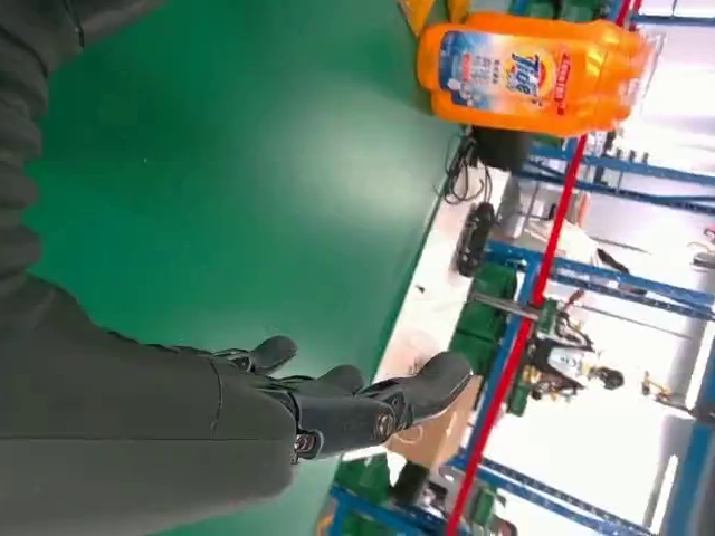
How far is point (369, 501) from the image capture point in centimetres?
253.3

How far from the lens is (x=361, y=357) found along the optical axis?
0.836m

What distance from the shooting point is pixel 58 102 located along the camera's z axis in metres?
0.276

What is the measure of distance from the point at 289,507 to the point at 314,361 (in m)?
0.242

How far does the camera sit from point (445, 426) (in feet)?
3.529

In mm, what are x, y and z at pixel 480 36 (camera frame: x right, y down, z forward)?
(168, -315, 653)

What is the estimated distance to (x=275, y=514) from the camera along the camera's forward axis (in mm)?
687

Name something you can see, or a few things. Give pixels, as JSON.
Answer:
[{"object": "bottles", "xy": [535, 73]}]

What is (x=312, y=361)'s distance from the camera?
0.665m

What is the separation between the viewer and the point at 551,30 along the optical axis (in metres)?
0.649

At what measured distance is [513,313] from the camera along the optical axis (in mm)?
2425

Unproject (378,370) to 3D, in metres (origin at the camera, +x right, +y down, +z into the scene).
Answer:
(0.040, 0.195, 0.921)
